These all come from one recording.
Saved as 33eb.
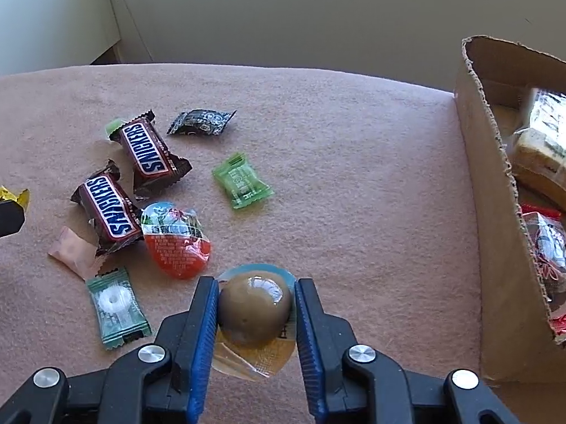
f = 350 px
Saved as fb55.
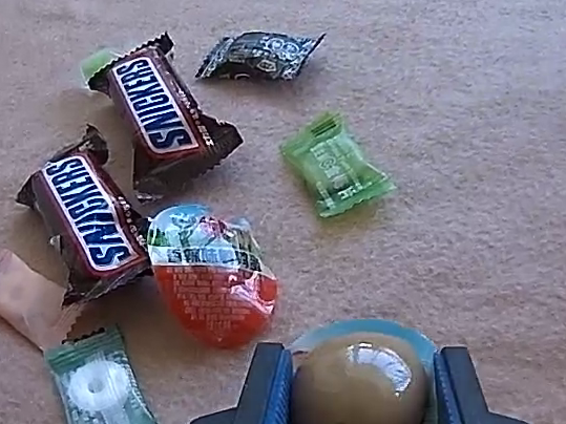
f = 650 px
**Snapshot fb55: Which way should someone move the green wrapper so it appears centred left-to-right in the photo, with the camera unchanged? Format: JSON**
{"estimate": "right"}

